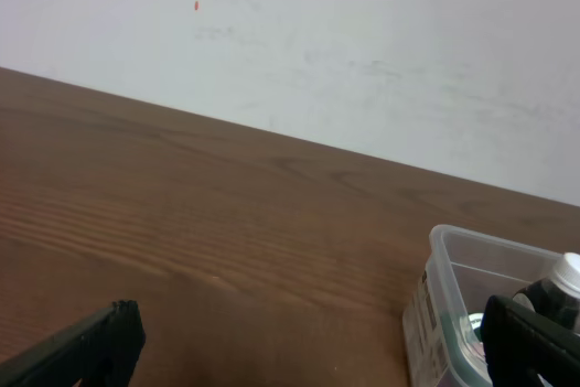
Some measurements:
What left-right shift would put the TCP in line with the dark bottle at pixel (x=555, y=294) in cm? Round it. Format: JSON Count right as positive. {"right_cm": 19}
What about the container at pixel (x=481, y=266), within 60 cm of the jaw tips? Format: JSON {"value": true}
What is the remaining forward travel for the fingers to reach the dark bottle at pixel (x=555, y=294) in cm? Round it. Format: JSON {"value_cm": 14}
